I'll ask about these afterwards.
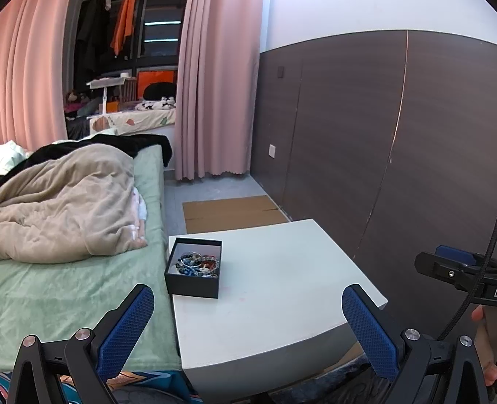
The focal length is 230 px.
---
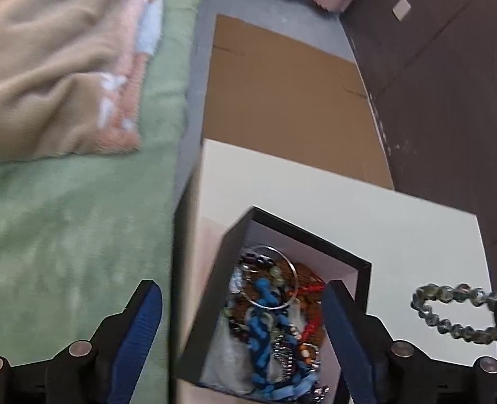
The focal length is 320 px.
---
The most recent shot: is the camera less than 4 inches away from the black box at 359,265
no

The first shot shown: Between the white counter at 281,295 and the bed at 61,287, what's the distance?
19.4 inches

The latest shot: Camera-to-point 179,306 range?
9.1 inches

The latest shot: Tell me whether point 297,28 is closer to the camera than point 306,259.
no

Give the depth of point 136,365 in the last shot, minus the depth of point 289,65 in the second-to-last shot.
-47.8 inches

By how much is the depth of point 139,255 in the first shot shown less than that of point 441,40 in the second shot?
14.6 inches

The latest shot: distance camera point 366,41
50.7 inches

